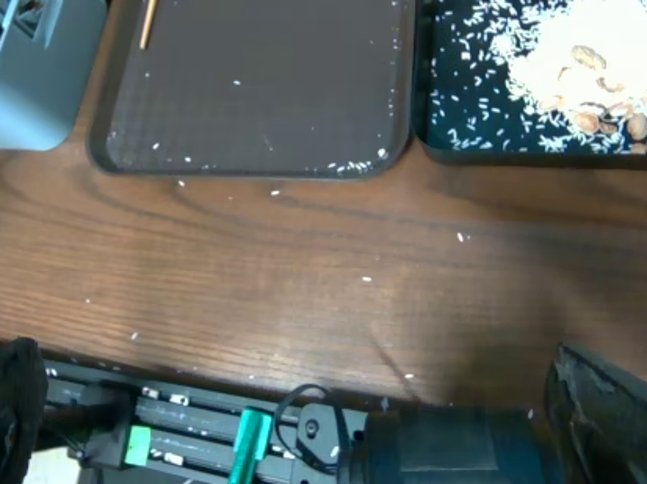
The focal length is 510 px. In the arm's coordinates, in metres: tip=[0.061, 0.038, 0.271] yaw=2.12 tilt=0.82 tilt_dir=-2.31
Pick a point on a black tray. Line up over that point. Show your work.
Black tray: pixel (263, 93)
Where the gripper would land: (406, 387)
Error right in the picture ≈ -0.107 m
Error up in the picture ≈ 0.247 m
Picture right, in the arm's axes = (cos(yaw), sin(yaw)) = (cos(2.12), sin(2.12)) = (-0.522, 0.853)
Picture up, in the arm's axes = (-sin(yaw), cos(yaw)) = (-0.853, -0.522)
Move = error right × picture right + error up × picture up = -0.107 × (-0.522, 0.853) + 0.247 × (-0.853, -0.522) = (-0.155, -0.220) m
Target = tip + move = (0.061, 0.038) + (-0.155, -0.220) = (-0.094, -0.182) m
Distance to move = √((-0.155)² + (-0.220)²) = 0.269 m
Lined up before the move (within 0.02 m)? 0.269 ≥ 0.02, so no
